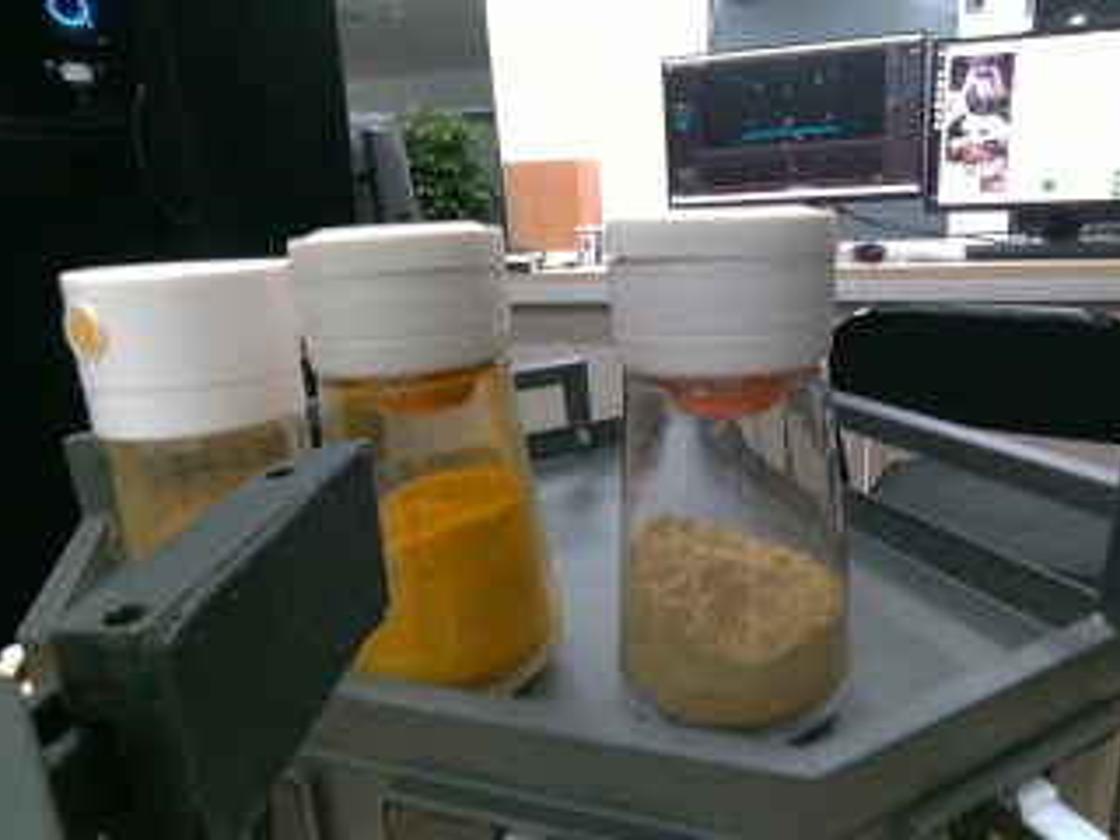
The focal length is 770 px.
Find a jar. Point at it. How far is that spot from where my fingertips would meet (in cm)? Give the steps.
Where the fingertips would meet: at (729, 466), depth ~ 11.2 cm
Jar: at (736, 645), depth ~ 19.9 cm
Forward = object depth - fingertip depth = 19.9 - 11.2 = 8.7 cm
Right of the fingertips ~ 0.9 cm
Down from the fingertips ~ 5.2 cm
Straight-line distance = sqrt(forward**2 + right**2 + down**2) = sqrt(8.7**2 + 0.9**2 + 5.2**2) = 10.2 cm
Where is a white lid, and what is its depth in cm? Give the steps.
Position in the image: (180, 327)
Edges: (174, 264), (191, 435)
Apparent size = sqrt((191 - 174)**2 + (435 - 264)**2) = 172 px
True size ~ 4.9 cm
Depth = focal length * true size / apparent size = 770 * 4.9 / 172 = 21.9 cm
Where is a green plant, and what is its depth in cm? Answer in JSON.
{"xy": [453, 183], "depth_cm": 395.0}
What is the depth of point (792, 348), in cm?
19.3
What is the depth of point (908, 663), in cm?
25.6
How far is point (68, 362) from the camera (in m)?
1.345
